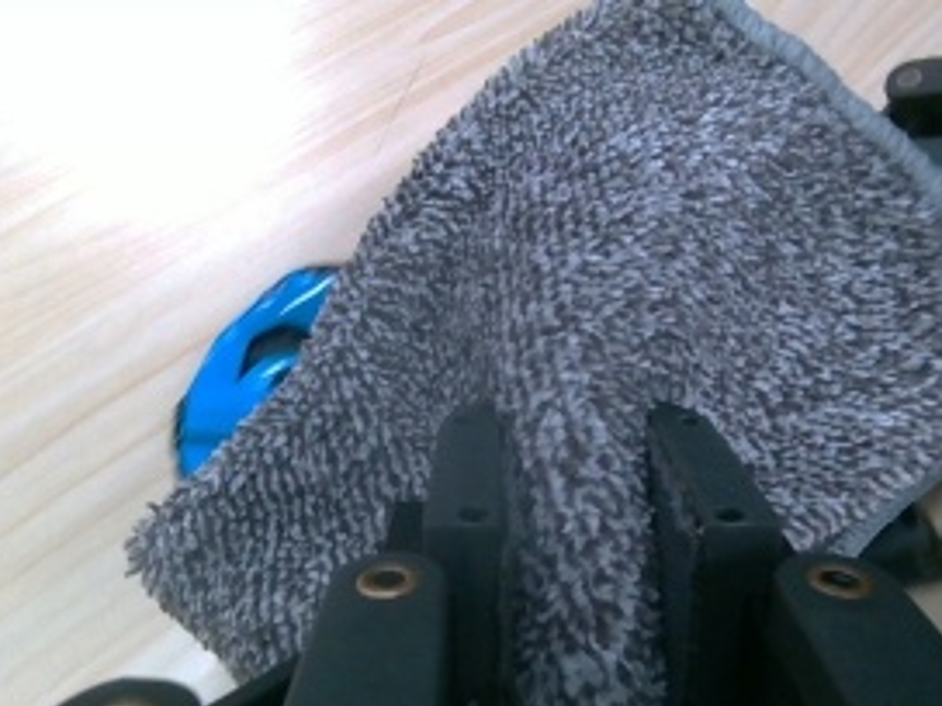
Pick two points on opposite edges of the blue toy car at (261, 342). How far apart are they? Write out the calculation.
Physical span ≈ 4.8 cm
Opposite edges: (176, 438), (329, 268)
Span in pixels = √((329 − 176)² + (438 − 268)²) = 229 px
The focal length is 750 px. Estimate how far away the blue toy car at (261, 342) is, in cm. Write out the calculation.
Distance from the camera = focal length × physical span ÷ span in pixels = 750 × 4.8 ÷ 229 = 15.7 cm
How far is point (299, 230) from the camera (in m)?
0.200
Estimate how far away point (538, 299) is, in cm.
10.8
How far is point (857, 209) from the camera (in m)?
0.119
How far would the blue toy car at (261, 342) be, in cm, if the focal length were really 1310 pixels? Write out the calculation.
Distance from the camera = focal length × physical span ÷ span in pixels = 1310 × 4.8 ÷ 229 = 27.5 cm
